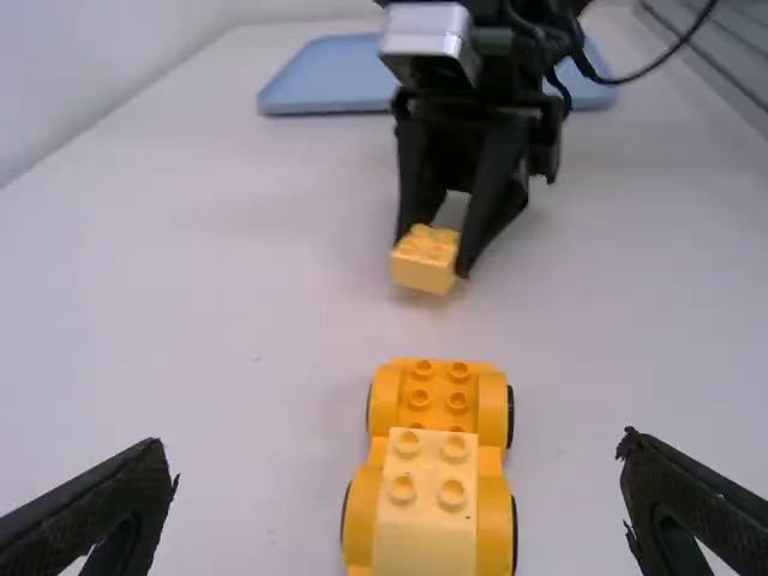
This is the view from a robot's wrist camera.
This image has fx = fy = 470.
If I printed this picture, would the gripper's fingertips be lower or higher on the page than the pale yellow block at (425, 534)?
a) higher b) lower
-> a) higher
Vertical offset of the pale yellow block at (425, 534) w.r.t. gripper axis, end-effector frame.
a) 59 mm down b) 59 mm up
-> a) 59 mm down
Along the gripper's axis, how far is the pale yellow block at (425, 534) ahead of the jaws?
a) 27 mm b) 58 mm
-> a) 27 mm
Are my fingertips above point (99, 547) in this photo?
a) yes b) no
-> a) yes
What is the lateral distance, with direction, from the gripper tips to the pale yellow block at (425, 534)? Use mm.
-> 9 mm to the right
